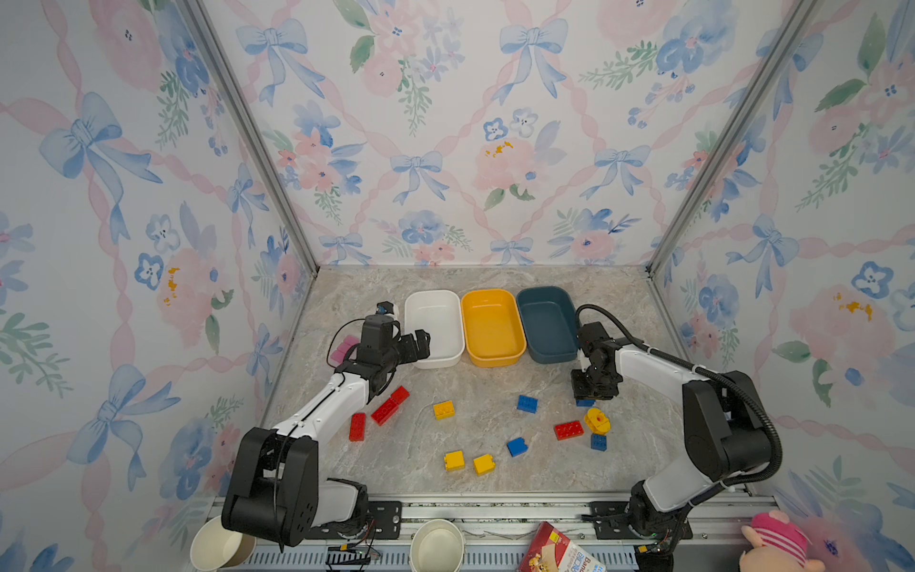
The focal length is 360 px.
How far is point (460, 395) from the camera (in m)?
0.94
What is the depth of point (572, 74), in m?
0.82
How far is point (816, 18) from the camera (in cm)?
69.7
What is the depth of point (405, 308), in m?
1.04
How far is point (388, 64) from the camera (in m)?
0.80
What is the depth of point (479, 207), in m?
1.08
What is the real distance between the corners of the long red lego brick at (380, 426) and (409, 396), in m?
0.10
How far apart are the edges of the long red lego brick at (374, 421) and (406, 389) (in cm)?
11.3
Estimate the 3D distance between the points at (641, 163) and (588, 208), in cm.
17.9
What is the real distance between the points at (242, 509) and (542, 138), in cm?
96.9
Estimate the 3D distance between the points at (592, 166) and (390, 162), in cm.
55.7
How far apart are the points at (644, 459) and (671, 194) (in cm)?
74.4
